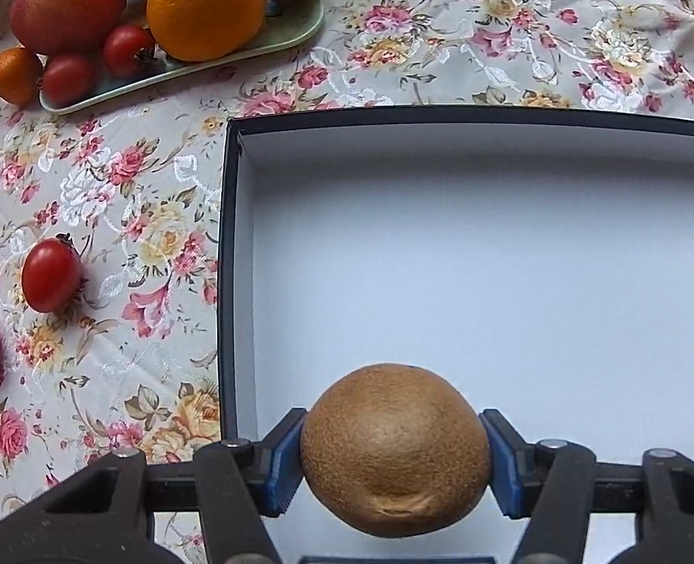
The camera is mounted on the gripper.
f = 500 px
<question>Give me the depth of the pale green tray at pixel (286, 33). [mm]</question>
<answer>Approximately 270 mm</answer>
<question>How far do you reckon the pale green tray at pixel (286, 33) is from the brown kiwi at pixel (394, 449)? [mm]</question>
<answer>Approximately 253 mm</answer>
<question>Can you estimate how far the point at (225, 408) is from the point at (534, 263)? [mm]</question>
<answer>Approximately 150 mm</answer>
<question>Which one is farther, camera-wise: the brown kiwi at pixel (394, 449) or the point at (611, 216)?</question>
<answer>The point at (611, 216)</answer>
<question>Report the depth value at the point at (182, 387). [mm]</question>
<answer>Approximately 217 mm</answer>
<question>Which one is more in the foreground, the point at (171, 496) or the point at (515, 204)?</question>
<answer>The point at (171, 496)</answer>
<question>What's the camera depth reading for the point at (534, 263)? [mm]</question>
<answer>Approximately 220 mm</answer>
